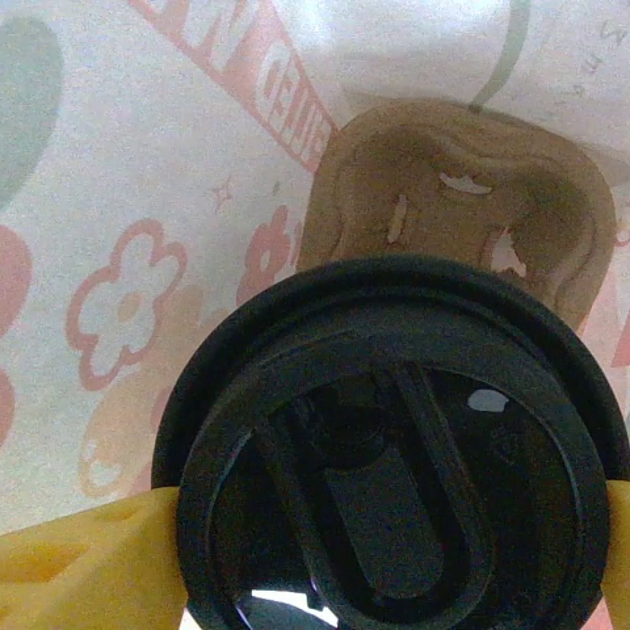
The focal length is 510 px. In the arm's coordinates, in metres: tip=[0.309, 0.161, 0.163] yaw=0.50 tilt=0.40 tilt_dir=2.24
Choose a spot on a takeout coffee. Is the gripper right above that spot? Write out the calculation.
Takeout coffee: pixel (395, 461)
Going straight down, the gripper lands at: (394, 509)
Error right in the picture ≈ 0.001 m
Error up in the picture ≈ 0.012 m
Picture right, in the arm's axes = (cos(yaw), sin(yaw)) = (cos(0.50), sin(0.50)) = (0.878, 0.479)
Picture up, in the arm's axes = (-sin(yaw), cos(yaw)) = (-0.479, 0.878)
Move = error right · picture right + error up · picture up = 0.001 · (0.878, 0.479) + 0.012 · (-0.479, 0.878) = (-0.005, 0.011) m
Goal = tip + move = (0.309, 0.161) + (-0.005, 0.011) = (0.304, 0.172) m
Length of the move = √((-0.005)² + 0.011²) = 0.012 m
Lined up (within 0.02 m)? 0.012 < 0.02, so yes
